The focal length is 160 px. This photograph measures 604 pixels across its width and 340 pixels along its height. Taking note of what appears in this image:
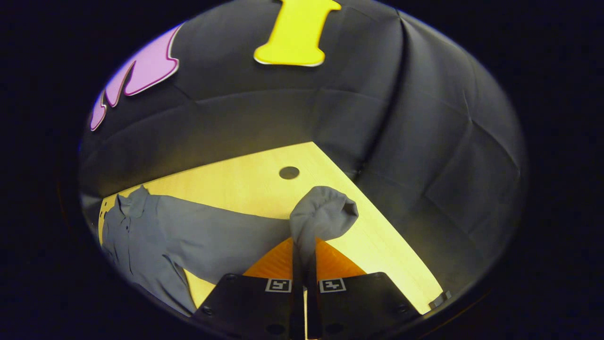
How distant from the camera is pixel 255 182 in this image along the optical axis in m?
0.38

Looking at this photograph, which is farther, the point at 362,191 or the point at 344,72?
the point at 362,191

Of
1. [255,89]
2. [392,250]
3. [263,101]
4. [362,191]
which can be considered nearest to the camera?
[392,250]

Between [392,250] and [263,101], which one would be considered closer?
[392,250]

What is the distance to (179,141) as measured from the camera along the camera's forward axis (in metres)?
0.30

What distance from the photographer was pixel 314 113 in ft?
1.42

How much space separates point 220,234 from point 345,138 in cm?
51.2

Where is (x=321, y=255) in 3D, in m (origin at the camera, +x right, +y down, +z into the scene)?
(0.014, 0.073, 0.103)

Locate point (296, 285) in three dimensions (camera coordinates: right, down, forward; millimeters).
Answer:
(-4, 75, 66)

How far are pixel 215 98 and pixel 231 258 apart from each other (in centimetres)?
37.0

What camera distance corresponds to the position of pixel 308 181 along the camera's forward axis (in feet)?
1.29

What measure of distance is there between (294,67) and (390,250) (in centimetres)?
51.0

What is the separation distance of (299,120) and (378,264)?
1.530ft

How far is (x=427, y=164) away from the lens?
392mm

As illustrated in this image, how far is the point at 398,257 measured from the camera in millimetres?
218

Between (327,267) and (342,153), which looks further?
(342,153)

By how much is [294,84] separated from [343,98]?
0.17 meters

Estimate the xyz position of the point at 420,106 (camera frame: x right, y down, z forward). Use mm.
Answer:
(385, -252, 333)

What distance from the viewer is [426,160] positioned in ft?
1.28

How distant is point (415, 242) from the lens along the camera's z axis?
466mm

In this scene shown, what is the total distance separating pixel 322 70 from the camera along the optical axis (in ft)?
1.02

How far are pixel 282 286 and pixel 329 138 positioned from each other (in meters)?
0.53

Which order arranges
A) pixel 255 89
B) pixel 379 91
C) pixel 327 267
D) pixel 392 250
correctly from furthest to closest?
1. pixel 379 91
2. pixel 255 89
3. pixel 392 250
4. pixel 327 267
